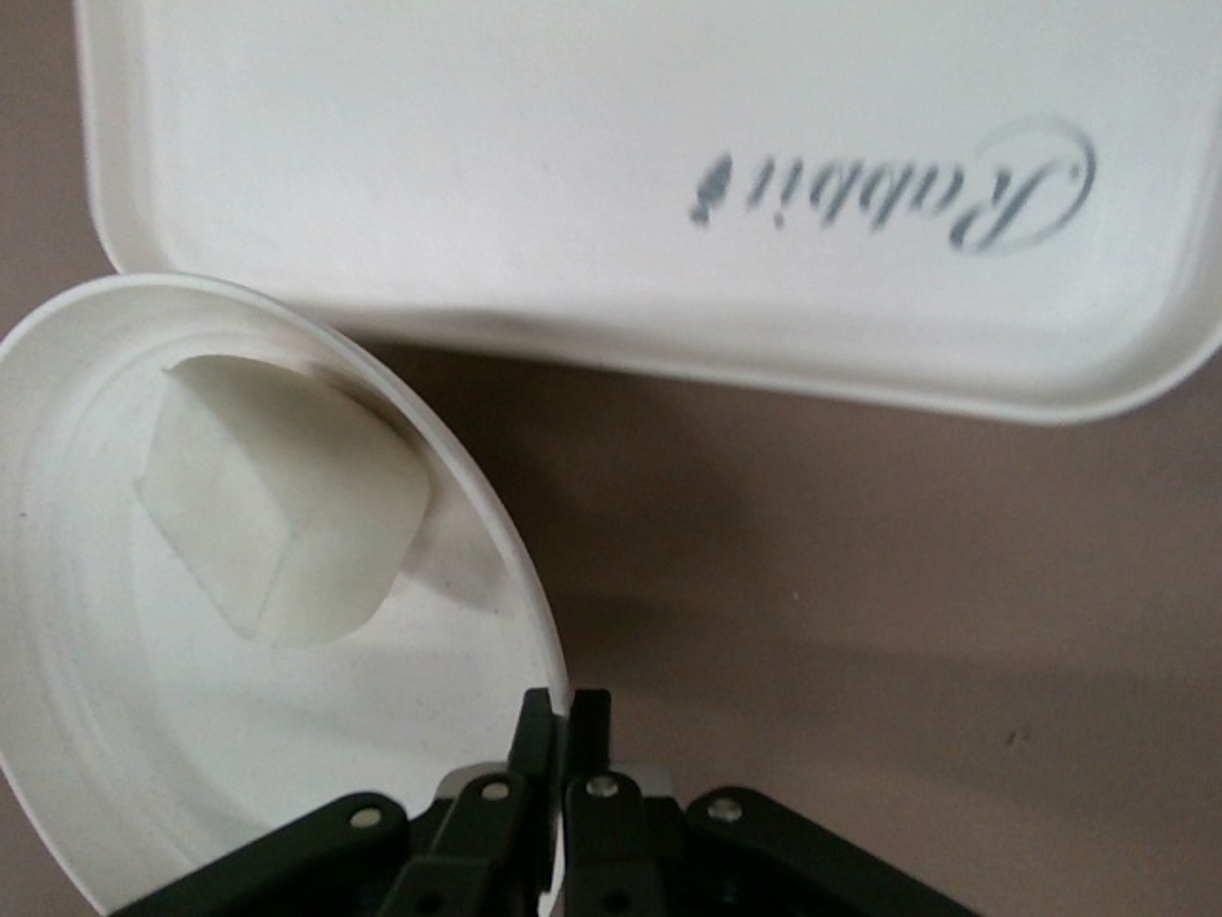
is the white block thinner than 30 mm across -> No.
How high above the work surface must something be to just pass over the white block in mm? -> 77
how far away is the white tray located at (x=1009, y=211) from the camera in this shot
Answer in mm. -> 163
